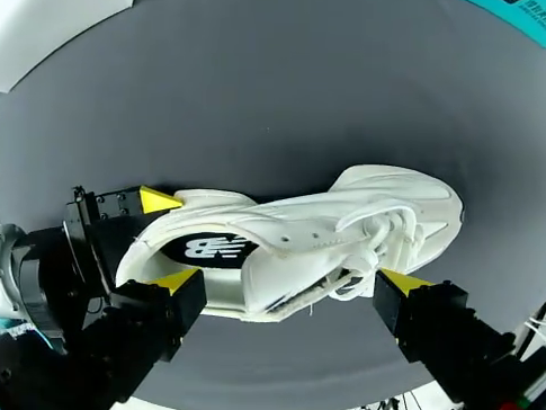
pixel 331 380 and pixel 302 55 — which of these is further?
pixel 331 380

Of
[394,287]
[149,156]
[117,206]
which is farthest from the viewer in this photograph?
[149,156]

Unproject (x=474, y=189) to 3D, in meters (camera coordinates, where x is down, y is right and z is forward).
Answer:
(-0.013, 0.251, 0.216)

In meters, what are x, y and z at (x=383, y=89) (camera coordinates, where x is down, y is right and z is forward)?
(-0.114, 0.109, 0.197)

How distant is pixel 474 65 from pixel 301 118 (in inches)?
10.07

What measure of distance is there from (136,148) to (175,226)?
0.13 meters

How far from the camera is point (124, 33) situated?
0.18 metres

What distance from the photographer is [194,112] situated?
0.21 metres

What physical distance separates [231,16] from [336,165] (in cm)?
19.0

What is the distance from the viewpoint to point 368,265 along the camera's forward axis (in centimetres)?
12.8

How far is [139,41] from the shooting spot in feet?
0.62

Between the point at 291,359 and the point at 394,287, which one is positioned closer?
the point at 394,287

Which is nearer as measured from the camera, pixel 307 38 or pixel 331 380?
pixel 307 38

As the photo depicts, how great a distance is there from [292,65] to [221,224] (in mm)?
162

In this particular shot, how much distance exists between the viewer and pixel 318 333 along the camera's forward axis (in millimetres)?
256

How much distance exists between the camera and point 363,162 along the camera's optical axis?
21.4 cm

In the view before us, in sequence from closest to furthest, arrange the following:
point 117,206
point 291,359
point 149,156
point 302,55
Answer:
point 117,206, point 302,55, point 149,156, point 291,359

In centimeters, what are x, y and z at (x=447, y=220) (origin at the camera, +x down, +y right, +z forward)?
(1.6, 14.6, 16.0)

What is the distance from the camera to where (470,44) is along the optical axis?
17.4cm

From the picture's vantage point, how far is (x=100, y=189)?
22.4cm

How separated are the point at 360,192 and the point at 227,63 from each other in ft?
0.56

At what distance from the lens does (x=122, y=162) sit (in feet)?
0.71

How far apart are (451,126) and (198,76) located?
0.28m
